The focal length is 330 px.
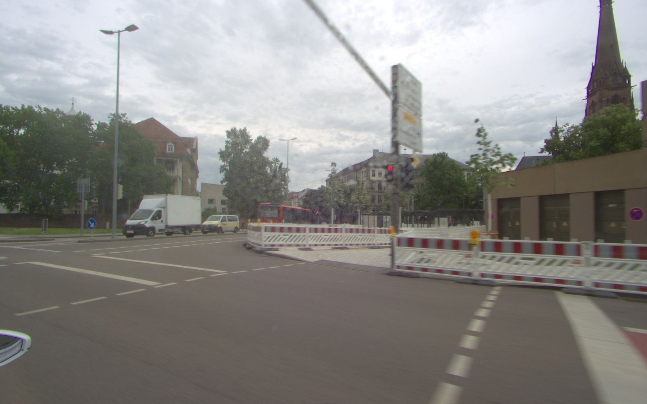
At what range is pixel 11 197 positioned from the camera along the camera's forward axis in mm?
52533

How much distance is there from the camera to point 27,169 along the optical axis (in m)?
54.7

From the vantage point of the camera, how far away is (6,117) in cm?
5162

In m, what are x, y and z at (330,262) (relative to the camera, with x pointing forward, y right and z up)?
(11.57, 0.22, -1.84)

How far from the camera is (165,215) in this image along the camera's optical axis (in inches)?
1004

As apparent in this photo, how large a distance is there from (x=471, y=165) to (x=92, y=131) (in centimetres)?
6398

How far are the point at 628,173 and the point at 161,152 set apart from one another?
6341cm

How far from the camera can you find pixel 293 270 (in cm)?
967

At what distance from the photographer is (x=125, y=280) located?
7.63m

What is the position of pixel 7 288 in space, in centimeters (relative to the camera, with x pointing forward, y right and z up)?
(687, -657, -159)

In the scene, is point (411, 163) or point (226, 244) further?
point (226, 244)

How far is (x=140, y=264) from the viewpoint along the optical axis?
10.1 m

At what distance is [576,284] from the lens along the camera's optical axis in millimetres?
7011

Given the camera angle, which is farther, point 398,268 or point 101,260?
point 101,260

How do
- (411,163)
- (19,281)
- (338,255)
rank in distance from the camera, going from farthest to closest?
(338,255) → (411,163) → (19,281)

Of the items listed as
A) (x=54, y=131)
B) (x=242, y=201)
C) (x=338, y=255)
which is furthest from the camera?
(x=242, y=201)

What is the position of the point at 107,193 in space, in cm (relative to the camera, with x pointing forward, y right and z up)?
(5441, -3561, 232)

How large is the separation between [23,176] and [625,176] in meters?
72.5

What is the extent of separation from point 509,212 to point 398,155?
603 inches

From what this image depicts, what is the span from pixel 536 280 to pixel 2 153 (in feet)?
179

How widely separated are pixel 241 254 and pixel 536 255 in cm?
1052

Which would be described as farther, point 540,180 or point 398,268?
point 540,180

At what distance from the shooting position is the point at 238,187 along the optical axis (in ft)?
253
